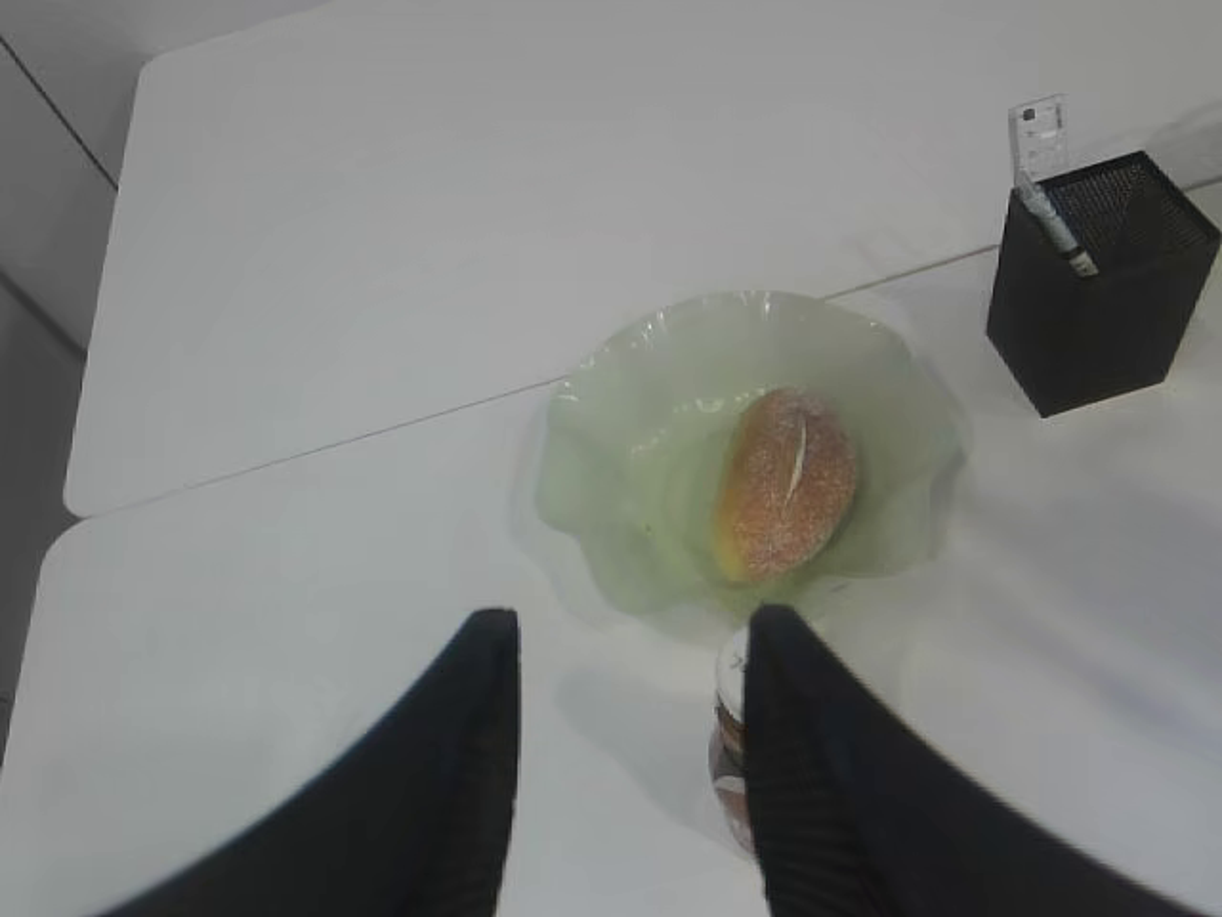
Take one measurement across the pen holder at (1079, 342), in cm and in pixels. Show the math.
Actual size ≈ 12.4 cm
Opposite edges: (1070, 172), (1134, 388)
Size in pixels = √((1134 − 1070)² + (388 − 172)²) = 225 px
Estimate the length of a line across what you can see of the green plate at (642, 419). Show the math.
Actual size ≈ 19.1 cm
Opposite edges: (745, 614), (752, 291)
Size in pixels = √((752 − 745)² + (614 − 291)²) = 323 px
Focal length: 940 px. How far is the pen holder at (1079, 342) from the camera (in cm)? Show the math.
Depth = focal length × actual size / size in pixels = 940 × 12.4 / 225 = 51.8 cm
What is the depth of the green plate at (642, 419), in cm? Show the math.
Depth = focal length × actual size / size in pixels = 940 × 19.1 / 323 = 55.6 cm
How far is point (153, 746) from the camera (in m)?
0.52
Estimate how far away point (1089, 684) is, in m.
0.44
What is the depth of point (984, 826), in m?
0.07
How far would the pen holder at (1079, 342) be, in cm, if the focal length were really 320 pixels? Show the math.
Depth = focal length × actual size / size in pixels = 320 × 12.4 / 225 = 17.6 cm
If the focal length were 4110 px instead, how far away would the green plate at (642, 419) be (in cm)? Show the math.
Depth = focal length × actual size / size in pixels = 4110 × 19.1 / 323 = 243.0 cm
